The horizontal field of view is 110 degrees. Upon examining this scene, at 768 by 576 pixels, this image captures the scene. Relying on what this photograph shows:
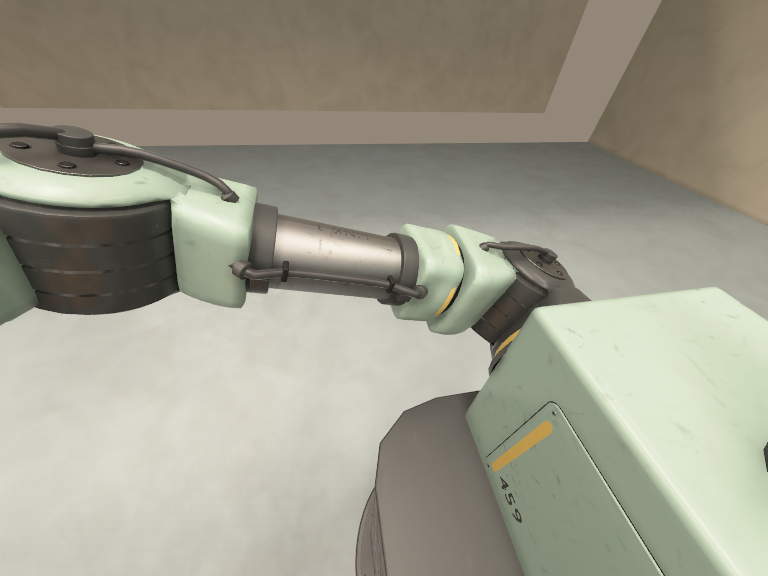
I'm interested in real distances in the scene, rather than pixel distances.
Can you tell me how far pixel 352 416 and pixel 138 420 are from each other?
3.128ft

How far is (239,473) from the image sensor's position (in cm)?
109.8

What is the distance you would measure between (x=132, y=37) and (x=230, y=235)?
6.712 m

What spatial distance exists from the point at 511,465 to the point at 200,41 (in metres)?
6.545

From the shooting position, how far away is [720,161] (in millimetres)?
3072

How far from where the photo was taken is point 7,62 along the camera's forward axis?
414.5cm

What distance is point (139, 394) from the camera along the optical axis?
1.301m

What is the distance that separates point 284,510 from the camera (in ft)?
3.355

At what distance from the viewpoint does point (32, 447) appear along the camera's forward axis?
3.703ft

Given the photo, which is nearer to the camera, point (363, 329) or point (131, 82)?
point (363, 329)

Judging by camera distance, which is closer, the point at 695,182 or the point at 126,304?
the point at 126,304

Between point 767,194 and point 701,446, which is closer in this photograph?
point 701,446

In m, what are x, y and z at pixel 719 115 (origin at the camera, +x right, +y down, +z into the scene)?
(3.751, -1.929, 3.046)

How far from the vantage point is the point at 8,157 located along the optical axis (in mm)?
126

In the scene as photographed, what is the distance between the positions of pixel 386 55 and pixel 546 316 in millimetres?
6274

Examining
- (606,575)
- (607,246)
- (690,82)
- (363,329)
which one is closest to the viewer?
(606,575)

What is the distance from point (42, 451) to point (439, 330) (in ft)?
5.909

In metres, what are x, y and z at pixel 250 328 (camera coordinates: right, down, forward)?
(-0.784, 0.238, 1.600)

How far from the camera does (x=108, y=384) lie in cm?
132.8

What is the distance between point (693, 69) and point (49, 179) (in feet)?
18.144

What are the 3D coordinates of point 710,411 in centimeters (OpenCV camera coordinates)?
(17.8, 6.7, 14.8)

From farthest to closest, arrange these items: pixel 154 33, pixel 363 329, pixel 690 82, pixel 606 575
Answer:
pixel 154 33, pixel 690 82, pixel 363 329, pixel 606 575

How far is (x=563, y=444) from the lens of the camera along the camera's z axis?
180 mm
